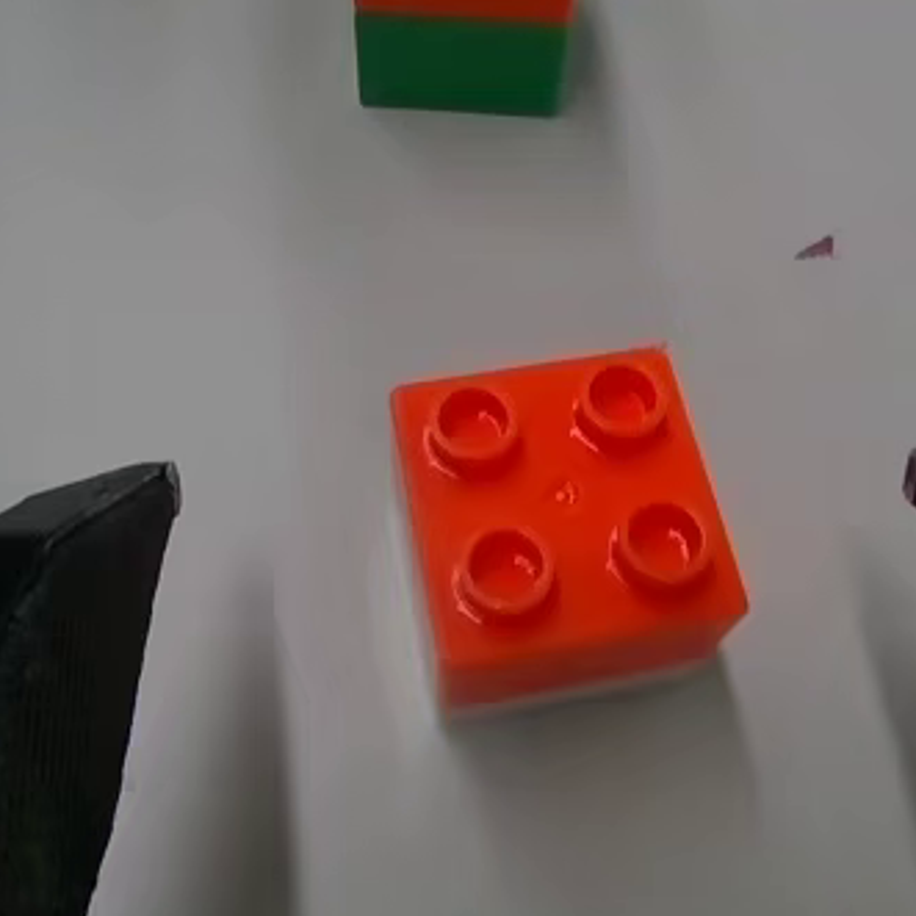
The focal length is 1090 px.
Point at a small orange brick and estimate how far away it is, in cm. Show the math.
Location: (571, 538)
Edge pixels: (545, 366), (599, 686)
Span in the image = sqrt((599 - 545)^2 + (686 - 366)^2) = 325 px
True span: about 3.4 cm
Depth = focal length * true span / span in the image = 1090 * 3.4 / 325 = 11.4 cm
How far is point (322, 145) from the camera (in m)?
0.177
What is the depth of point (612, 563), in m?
0.109
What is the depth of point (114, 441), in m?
0.151
